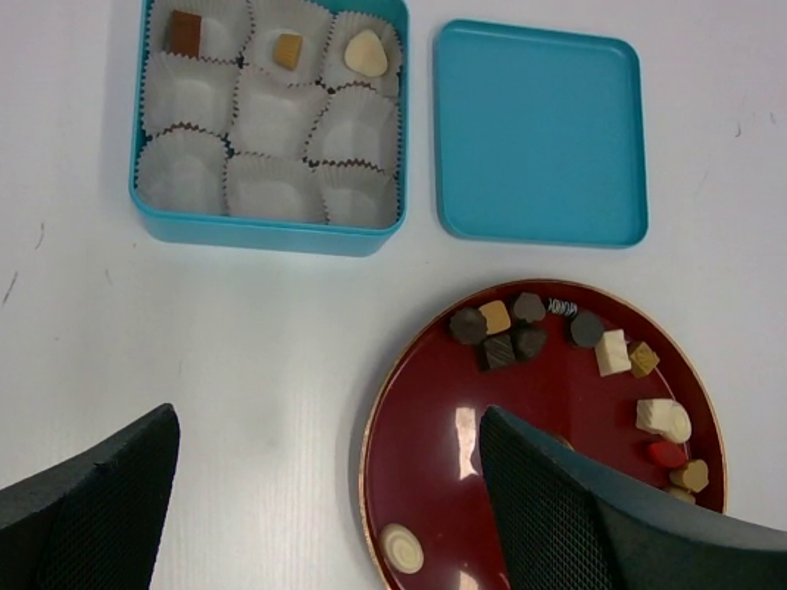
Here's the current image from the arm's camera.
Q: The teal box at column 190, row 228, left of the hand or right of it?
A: Left
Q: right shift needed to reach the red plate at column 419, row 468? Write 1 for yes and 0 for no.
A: 1
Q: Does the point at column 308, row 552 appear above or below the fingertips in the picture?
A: Below
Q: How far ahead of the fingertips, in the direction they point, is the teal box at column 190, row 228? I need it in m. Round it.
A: ~0.23 m
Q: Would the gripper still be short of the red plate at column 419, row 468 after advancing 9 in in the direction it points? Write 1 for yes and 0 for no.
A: 0
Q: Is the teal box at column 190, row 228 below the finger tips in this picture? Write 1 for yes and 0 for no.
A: 0
